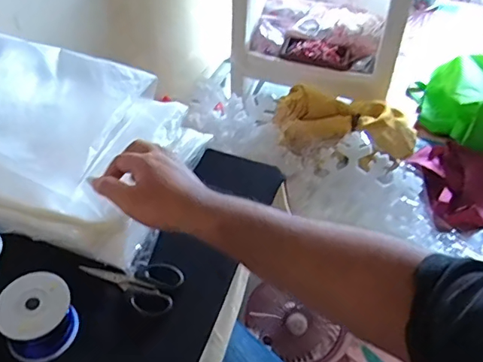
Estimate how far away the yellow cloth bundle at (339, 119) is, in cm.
127.0
